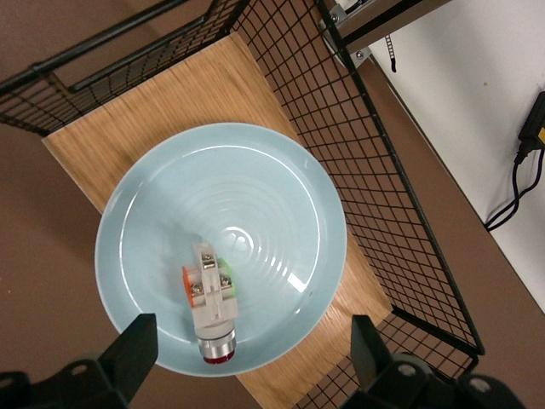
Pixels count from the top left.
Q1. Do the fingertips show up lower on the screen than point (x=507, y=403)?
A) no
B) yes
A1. A)

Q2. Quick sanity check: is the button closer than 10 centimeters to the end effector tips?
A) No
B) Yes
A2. B)

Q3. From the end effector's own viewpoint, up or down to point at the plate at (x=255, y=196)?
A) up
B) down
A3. A)

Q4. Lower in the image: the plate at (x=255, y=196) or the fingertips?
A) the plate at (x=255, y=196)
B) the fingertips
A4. B)

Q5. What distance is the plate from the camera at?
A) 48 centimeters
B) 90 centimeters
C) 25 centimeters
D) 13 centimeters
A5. C)

